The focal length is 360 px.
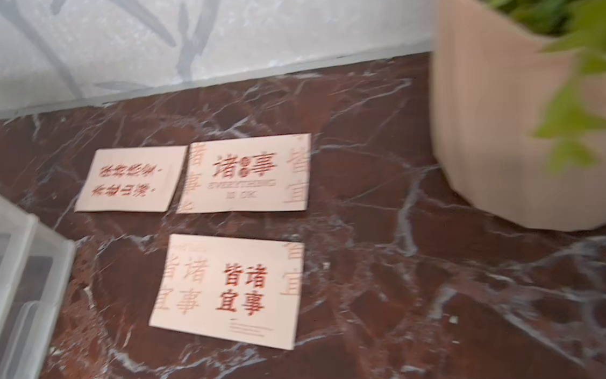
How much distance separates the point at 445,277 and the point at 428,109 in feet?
0.552

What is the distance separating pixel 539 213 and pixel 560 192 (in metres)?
0.039

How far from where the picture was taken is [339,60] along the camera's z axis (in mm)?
477

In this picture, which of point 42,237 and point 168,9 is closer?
point 42,237

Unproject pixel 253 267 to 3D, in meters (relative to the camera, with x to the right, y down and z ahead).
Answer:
(-0.051, 0.072, 0.355)

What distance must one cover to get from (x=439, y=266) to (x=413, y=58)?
0.757ft

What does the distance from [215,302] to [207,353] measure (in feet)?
0.148

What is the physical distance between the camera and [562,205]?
29.8 centimetres

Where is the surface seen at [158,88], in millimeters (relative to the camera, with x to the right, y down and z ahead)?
(-225, -147, 531)

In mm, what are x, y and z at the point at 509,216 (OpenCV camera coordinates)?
(158, 21, 341)

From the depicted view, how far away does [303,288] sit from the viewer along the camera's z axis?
1.124 feet

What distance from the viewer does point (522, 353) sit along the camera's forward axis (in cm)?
30.4

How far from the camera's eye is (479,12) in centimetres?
21.5

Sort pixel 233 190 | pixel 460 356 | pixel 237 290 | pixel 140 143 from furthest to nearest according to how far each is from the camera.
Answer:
pixel 140 143, pixel 233 190, pixel 237 290, pixel 460 356

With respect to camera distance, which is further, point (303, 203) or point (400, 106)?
point (400, 106)

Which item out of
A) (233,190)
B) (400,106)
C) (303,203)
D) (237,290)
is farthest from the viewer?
(400,106)

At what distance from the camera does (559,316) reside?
0.314 meters

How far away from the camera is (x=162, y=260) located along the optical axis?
1.221 feet

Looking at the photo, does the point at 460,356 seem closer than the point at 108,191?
Yes

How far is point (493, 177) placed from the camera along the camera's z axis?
0.304m

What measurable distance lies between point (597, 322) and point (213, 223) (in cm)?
31.1

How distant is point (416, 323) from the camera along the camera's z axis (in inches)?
12.57

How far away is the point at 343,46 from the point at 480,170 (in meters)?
0.256
